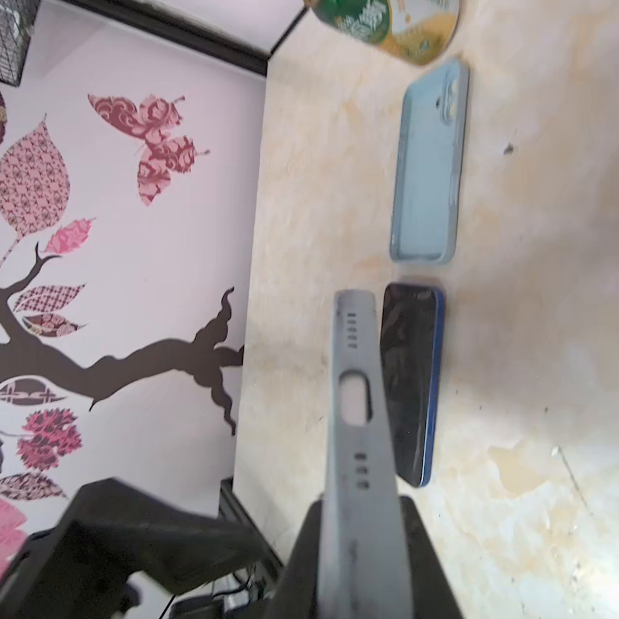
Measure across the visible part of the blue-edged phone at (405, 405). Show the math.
Physical span ≈ 14.7 cm
Endpoints: (400, 477), (415, 284)
Span in the image = √((415 − 400)² + (477 − 284)²) = 194 px
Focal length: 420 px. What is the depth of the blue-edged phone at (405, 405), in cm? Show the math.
Distance = focal length × physical span ÷ span in the image = 420 × 14.7 ÷ 194 = 31.8 cm
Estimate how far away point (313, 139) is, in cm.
55.9
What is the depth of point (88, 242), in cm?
66.6
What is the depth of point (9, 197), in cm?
61.5
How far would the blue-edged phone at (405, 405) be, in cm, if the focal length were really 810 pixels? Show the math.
Distance = focal length × physical span ÷ span in the image = 810 × 14.7 ÷ 194 = 61.4 cm
